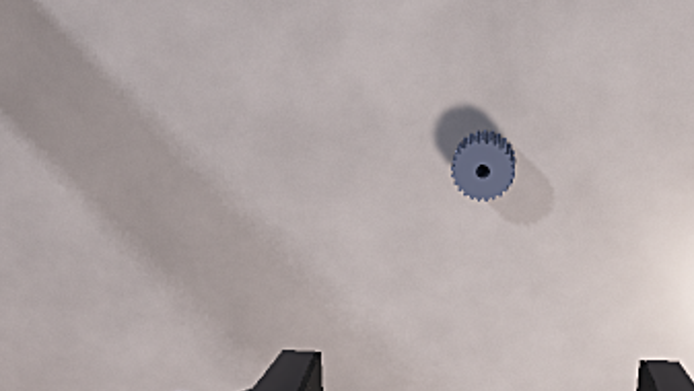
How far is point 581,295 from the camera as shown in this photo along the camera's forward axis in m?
0.394

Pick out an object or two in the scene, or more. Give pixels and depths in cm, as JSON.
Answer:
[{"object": "gear", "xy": [482, 178], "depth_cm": 36.5}]

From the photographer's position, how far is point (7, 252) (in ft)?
1.493

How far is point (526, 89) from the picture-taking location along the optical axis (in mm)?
369

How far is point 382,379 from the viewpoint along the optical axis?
1.420 feet

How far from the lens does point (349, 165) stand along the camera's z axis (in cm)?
40.0

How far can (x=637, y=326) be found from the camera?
0.392 meters

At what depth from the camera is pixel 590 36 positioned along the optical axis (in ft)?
1.168

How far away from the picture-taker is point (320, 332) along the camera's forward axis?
43.1 cm
